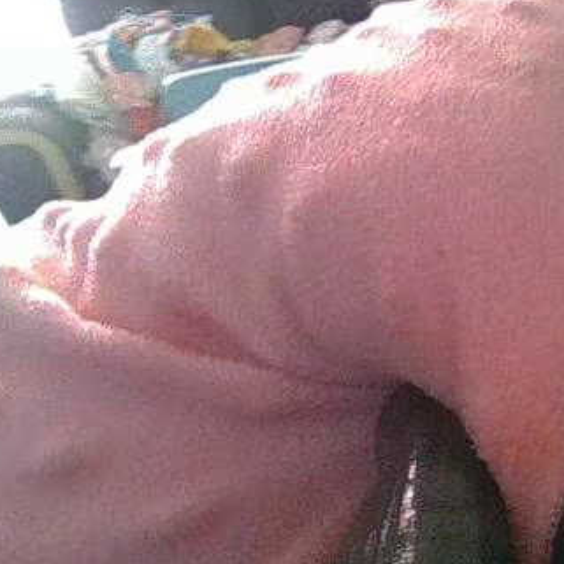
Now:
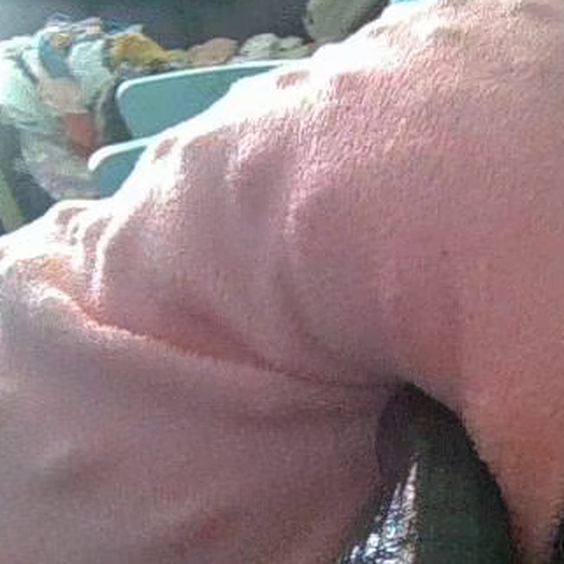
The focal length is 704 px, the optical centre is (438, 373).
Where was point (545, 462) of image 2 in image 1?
moved
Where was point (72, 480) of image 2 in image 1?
moved
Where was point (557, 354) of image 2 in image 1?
moved
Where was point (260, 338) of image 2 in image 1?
moved
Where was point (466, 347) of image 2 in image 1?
moved
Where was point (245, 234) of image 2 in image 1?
moved
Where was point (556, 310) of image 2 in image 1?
moved
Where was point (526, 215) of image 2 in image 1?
moved
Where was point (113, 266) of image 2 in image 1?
moved
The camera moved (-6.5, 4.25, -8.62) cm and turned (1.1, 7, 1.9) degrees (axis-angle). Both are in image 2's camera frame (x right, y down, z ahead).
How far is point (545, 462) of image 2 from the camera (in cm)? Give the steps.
Match in image 1: it moved, so can't triangulate
Depth by eye ~ 6.7 cm
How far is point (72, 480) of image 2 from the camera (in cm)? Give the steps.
Match in image 1: it moved, so can't triangulate
Depth by eye ~ 10.0 cm
